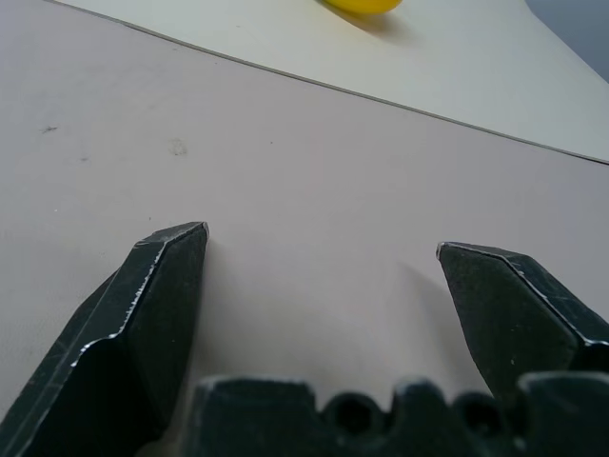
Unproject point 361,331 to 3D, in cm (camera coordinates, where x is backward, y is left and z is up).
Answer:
(-10.4, -1.7, -2.9)

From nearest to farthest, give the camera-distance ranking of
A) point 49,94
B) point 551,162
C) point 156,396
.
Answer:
point 156,396, point 49,94, point 551,162

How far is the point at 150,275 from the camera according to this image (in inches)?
2.55

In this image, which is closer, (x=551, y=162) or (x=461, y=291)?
(x=461, y=291)

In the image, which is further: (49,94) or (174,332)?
(49,94)

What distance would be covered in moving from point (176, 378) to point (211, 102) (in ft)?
0.339

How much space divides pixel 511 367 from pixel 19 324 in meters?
0.100

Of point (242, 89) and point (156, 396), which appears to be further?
point (242, 89)

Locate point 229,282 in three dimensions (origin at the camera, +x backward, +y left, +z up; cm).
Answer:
(-10.0, 1.8, -1.4)

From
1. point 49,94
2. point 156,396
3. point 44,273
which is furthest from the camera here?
point 49,94

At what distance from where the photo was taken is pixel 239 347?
0.090 meters

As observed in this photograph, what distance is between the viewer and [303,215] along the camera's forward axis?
0.404ft

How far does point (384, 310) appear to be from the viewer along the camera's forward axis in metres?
0.110

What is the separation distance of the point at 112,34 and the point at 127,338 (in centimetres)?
13.5

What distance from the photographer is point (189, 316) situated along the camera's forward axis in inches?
3.09

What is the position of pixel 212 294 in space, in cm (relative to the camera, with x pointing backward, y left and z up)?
(-9.6, 2.2, -1.7)

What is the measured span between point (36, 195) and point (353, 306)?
0.296ft

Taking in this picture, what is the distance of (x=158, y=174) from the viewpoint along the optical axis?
114 millimetres

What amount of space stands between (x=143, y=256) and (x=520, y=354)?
7.2 centimetres

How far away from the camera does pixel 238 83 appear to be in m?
0.153

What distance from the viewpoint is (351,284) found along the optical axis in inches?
4.43

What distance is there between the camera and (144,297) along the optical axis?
61 mm

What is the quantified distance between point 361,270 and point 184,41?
0.120 m
